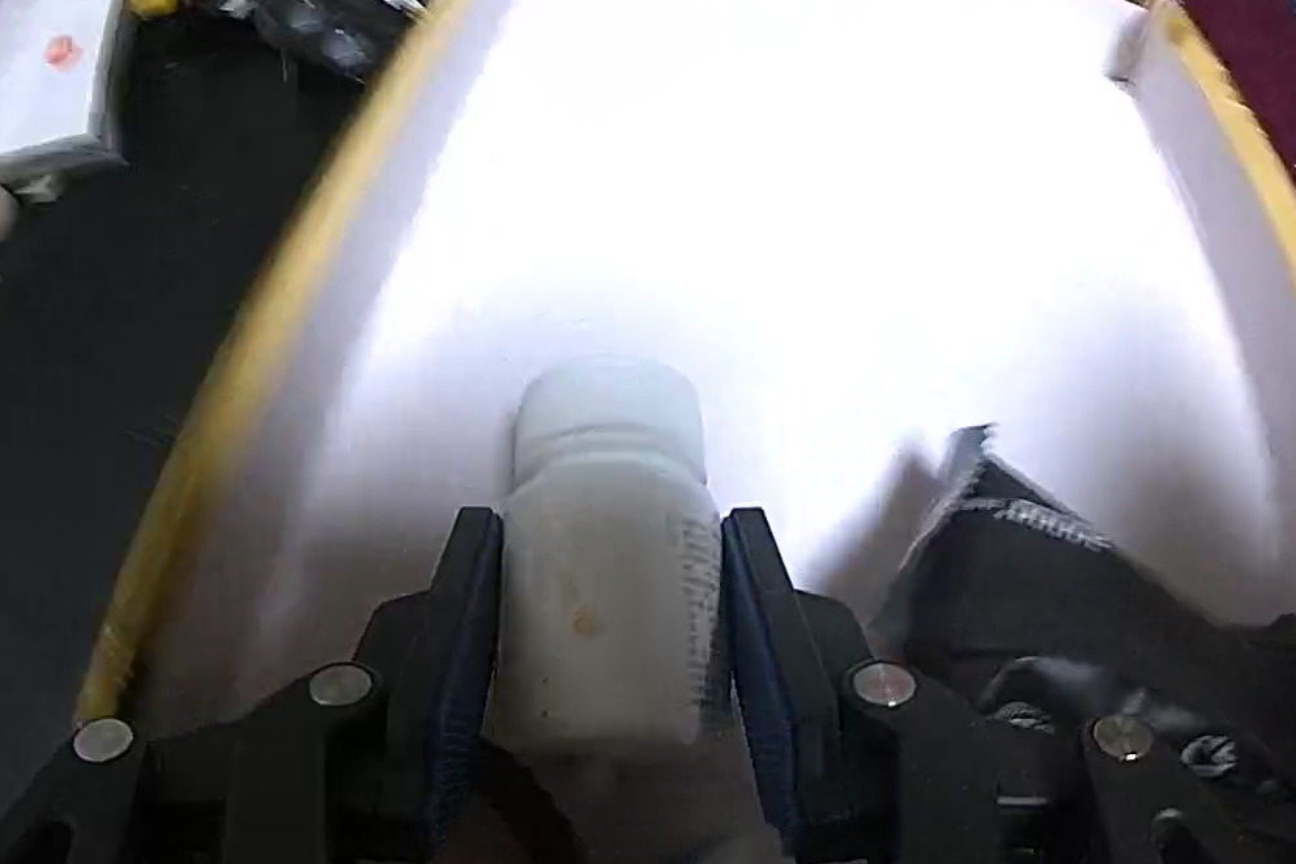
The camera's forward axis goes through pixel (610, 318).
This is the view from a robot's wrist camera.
Q1. x, y, z in centimeters of the white packet relative to the camera (x right, y down, z forward)?
A1. (-54.9, -24.3, 61.6)

Q2. Give me the signed offset of the white plastic bottle from the camera along each of the axes x right, y down, z forward, in centimeters.
A2. (-0.1, 3.2, 10.7)

Q3. Tell me the coordinates of the pouch in the camera's frame of reference, where the axes are x right, y down, z forward, in centimeters.
A3. (5.8, 3.3, 10.7)

